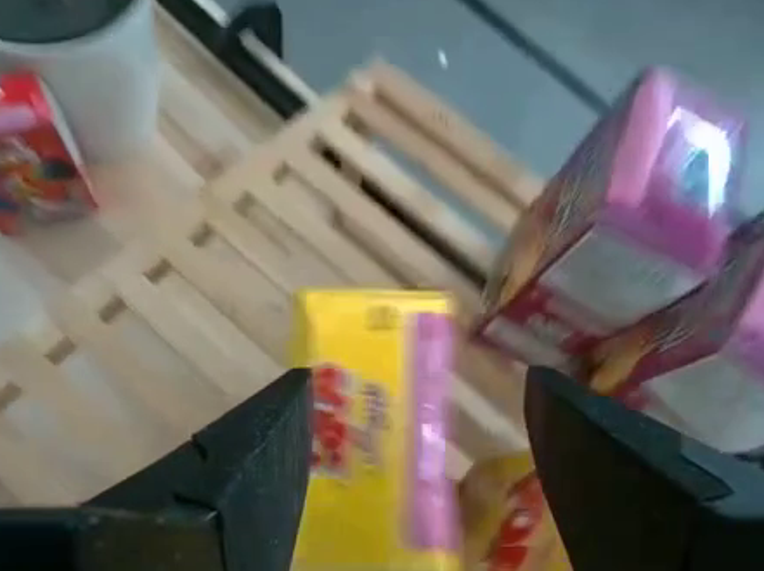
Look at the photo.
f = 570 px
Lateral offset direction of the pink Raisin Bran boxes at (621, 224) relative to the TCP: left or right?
right
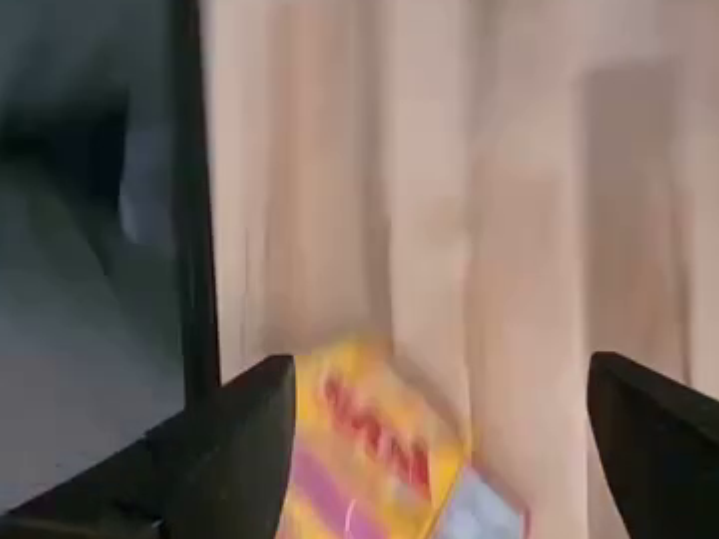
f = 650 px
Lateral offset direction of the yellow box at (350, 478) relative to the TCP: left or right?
left
